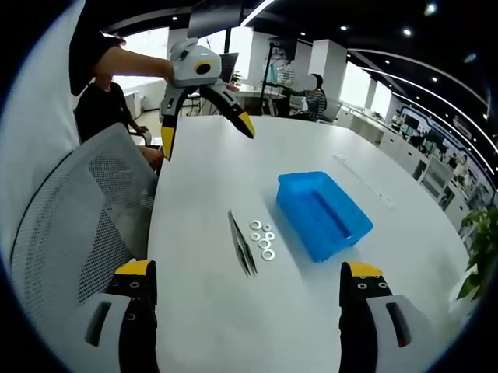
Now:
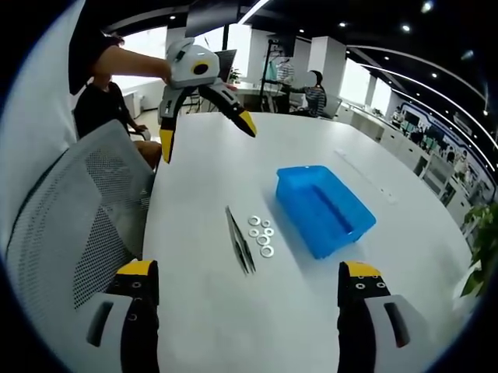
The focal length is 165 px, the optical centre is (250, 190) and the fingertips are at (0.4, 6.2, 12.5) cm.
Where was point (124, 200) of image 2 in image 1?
[124, 200]
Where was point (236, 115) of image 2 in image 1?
[236, 116]
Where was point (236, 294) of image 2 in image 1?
[238, 295]
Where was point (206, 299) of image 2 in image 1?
[207, 299]
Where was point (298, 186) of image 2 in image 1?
[298, 191]
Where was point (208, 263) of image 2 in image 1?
[211, 266]
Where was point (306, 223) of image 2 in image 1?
[305, 228]
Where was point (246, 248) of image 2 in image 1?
[248, 251]
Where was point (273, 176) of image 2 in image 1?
[274, 182]
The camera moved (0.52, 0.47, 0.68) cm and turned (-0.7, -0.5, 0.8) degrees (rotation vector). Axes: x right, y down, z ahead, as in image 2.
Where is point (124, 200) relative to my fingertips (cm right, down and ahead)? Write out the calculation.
In image 1: (124, 200)
Lens distortion: too large to triangulate
Depth by eye: about 24.1 cm
Right of the camera: about -23.6 cm
Down from the camera: about 2.0 cm
From the fingertips = (right, down, depth) - fingertips = (-23.6, 2.0, 24.1) - (0.4, 6.2, 12.5) = (-24.0, -4.2, 11.6) cm
Would the fingertips close on that exact spot? no
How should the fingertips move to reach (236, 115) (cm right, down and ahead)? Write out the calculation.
In image 1: (236, 116)
Lens distortion: small
With the camera's turn undone = (236, 116) rotated by (0.7, 0.5, -0.8) degrees = (236, 114)
Disparity in y = 114 - 115 = -1 px, too small to triangulate
Depth by eye: about 26.1 cm
Right of the camera: about -2.3 cm
Down from the camera: about -12.8 cm
From the fingertips = (right, down, depth) - fingertips = (-2.3, -12.8, 26.1) - (0.4, 6.2, 12.5) = (-2.7, -19.0, 13.6) cm
Would the fingertips close on that exact spot? no
